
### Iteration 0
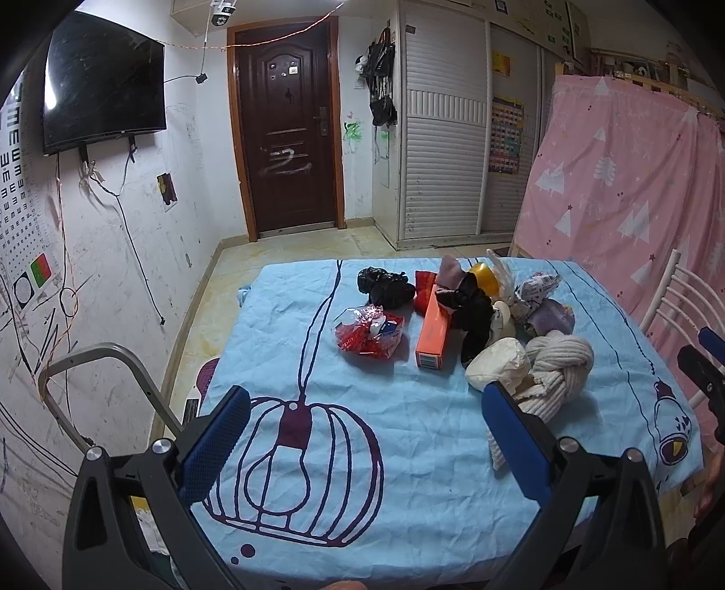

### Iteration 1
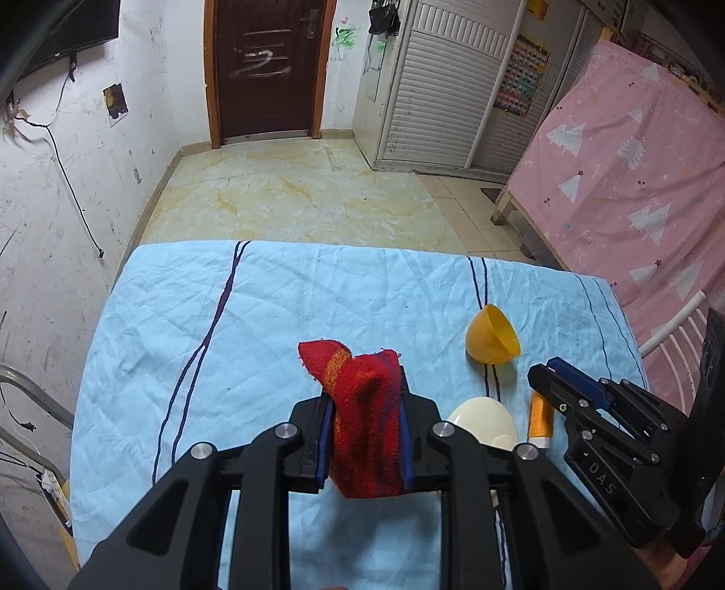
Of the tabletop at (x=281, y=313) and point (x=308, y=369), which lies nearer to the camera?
It's point (x=308, y=369).
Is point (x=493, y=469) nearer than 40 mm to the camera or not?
no
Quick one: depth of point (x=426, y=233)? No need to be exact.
Estimated at 1441 mm.
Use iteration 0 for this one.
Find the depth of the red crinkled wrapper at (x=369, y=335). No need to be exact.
255 mm.
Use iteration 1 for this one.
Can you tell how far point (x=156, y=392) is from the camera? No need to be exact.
Its depth is about 137 mm.
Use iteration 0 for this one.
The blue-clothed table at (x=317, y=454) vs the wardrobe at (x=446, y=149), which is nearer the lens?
The blue-clothed table is in front.
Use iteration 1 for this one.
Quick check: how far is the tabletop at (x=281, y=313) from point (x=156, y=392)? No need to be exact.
Roughly 105 mm.
